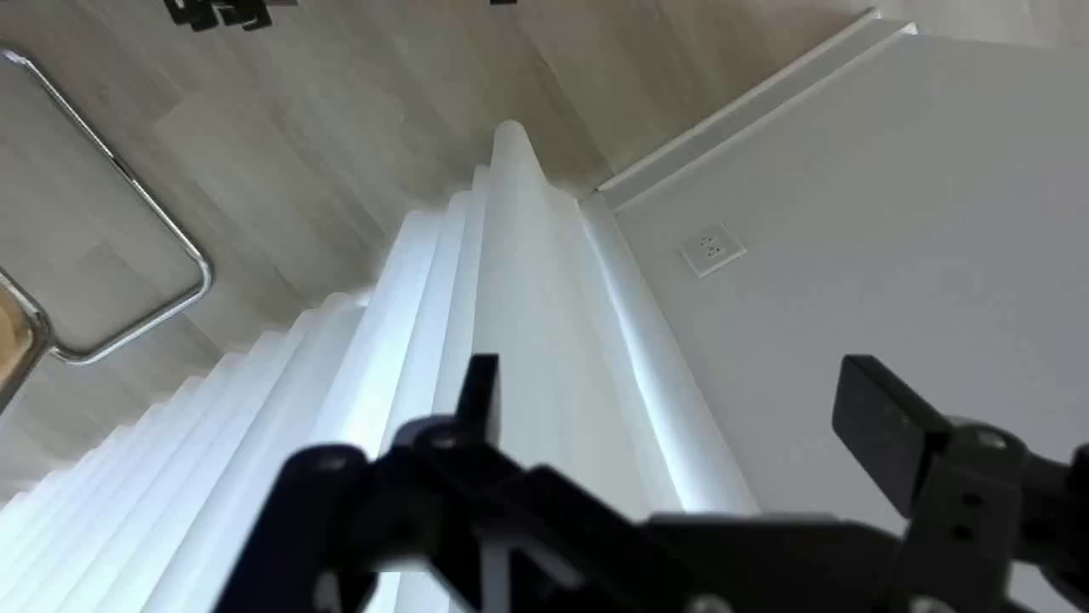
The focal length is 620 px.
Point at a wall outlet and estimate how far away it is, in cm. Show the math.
Pixel: (713, 249)
Opposite edges: (688, 264), (731, 236)
Size in pixels = √((731 − 688)² + (264 − 236)²) = 51 px
Real size ≈ 6.7 cm
Depth = focal length × real size / size in pixels = 620 × 6.7 / 51 = 81.5 cm
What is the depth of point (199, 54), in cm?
108.2
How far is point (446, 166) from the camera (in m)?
1.199
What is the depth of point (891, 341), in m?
0.549
